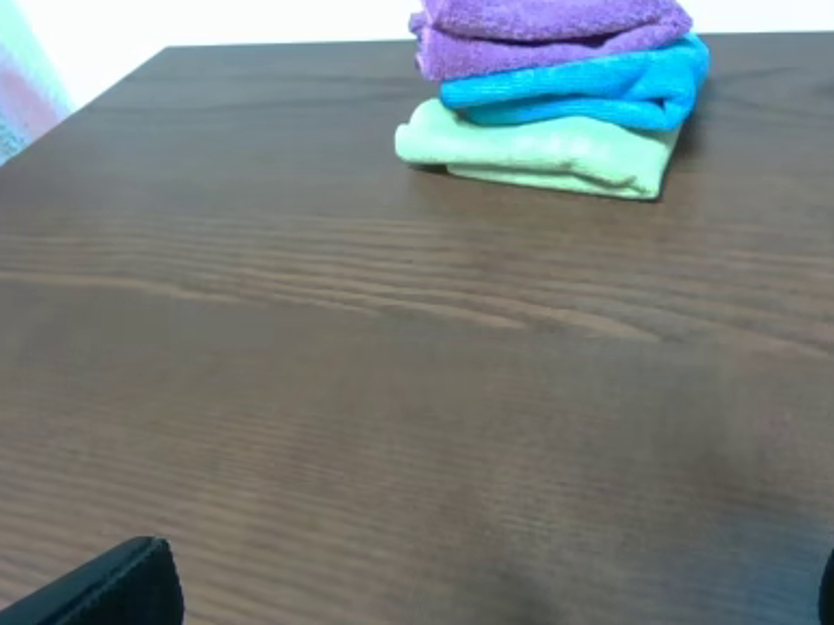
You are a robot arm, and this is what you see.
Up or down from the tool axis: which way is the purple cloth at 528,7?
Go up.

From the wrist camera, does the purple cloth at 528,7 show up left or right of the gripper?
Easy: right.

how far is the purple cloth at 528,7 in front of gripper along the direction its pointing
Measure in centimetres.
Still 34.5 centimetres.

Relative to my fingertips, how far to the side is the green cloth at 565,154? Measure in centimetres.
From here, 4.3 centimetres right.

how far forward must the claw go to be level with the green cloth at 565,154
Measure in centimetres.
It's 32.2 centimetres.

